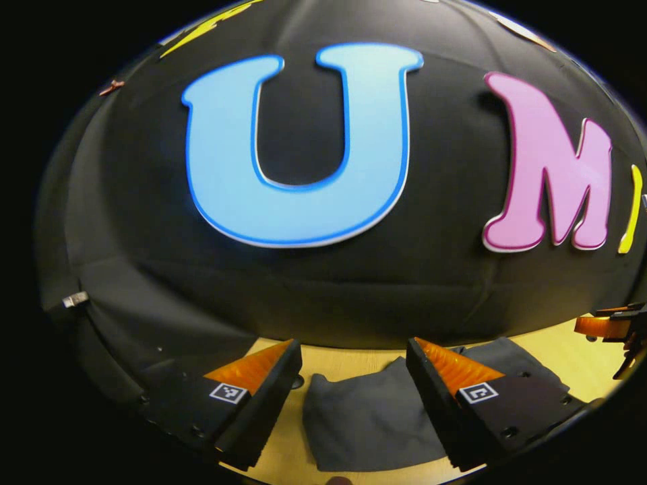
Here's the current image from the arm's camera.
- Is the point at column 488, row 342 set back farther from the camera than the point at column 425, row 275?
- Yes
- From the point at column 387, row 399, how far is the point at column 477, row 124? Answer in cm.
- ~50.7 centimetres
- i need the depth for the point at column 534, row 214
Answer in cm.
- ~18.4 centimetres
- More than 10 centimetres between the camera and the point at column 419, row 316?
- Yes
- Judging by depth only, is the point at column 387, row 399 nearer to the viewer than the point at column 477, row 124?
- No
